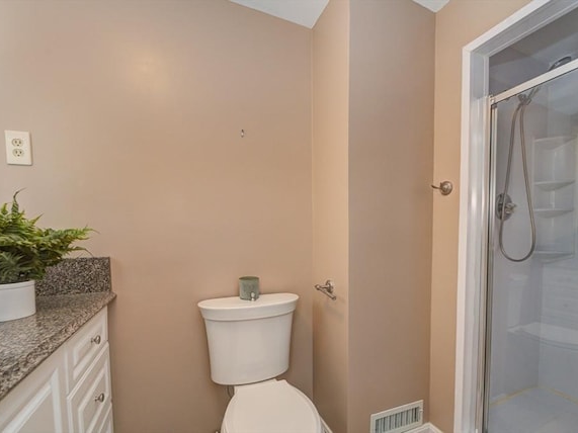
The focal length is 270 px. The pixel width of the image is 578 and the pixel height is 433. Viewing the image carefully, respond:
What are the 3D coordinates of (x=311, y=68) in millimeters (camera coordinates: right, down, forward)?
(125, -824, 1497)

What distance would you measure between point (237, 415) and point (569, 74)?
186 centimetres

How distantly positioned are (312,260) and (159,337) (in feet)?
2.78

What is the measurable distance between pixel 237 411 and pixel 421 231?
1.13 meters

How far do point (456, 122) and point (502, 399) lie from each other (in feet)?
4.65

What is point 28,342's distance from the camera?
25.6 inches

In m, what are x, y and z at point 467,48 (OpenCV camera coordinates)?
(0.78, -0.74, 1.16)

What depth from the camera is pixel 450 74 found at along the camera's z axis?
1247 millimetres

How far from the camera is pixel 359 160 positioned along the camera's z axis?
3.89 feet

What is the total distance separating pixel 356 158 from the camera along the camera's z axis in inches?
46.5

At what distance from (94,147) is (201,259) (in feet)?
2.27

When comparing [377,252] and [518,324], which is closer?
[377,252]

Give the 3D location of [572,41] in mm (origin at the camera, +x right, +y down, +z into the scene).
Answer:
(1299, -799, 1203)

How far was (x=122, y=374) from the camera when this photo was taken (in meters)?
1.27

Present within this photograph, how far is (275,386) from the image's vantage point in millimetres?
1208

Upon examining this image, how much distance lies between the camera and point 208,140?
1.35 meters

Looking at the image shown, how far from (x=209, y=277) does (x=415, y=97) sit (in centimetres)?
134

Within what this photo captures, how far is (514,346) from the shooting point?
4.74ft

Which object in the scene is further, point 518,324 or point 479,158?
point 518,324

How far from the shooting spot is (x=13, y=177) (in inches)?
45.2
